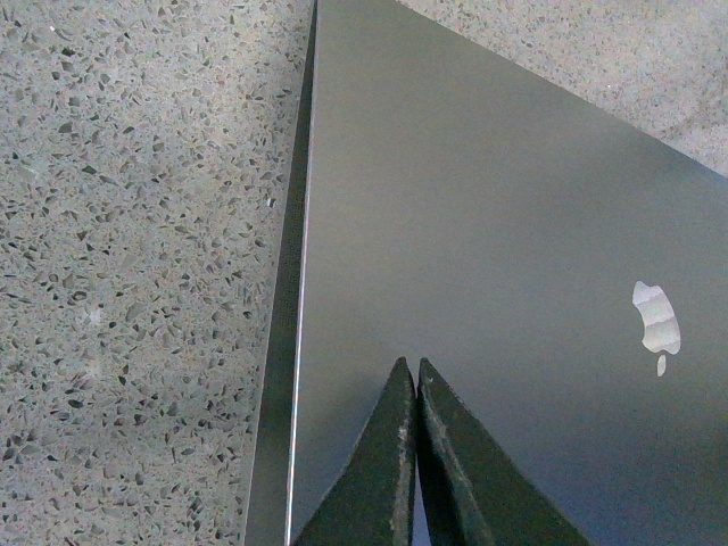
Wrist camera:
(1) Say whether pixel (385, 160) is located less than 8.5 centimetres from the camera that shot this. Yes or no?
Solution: no
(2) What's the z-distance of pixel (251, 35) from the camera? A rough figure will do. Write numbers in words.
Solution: fourteen centimetres
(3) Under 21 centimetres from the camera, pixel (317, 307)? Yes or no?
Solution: yes
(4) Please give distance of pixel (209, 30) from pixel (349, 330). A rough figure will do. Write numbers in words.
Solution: ten centimetres
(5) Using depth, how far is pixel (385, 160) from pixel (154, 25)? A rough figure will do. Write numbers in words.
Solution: eight centimetres
